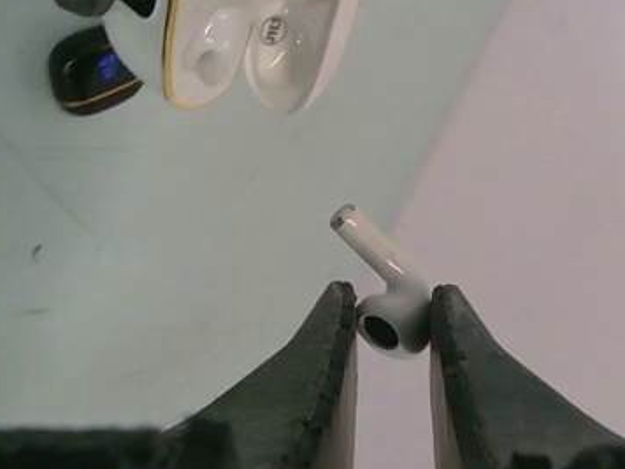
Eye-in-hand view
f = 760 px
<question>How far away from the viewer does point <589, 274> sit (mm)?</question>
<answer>727</answer>
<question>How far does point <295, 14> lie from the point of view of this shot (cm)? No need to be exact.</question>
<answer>16</answer>
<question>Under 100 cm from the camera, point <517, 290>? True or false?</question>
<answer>True.</answer>
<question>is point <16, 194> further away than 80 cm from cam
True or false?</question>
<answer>False.</answer>
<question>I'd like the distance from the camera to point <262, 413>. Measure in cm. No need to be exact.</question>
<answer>8</answer>
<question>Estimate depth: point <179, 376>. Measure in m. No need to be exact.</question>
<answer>0.70</answer>
